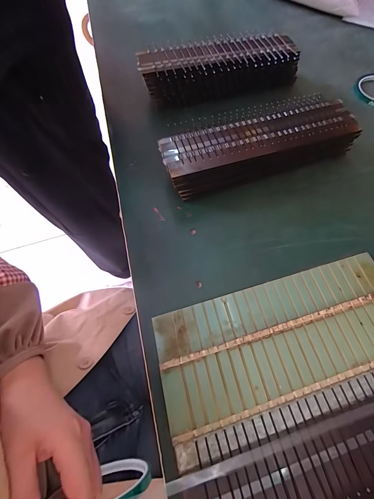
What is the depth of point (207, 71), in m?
0.412
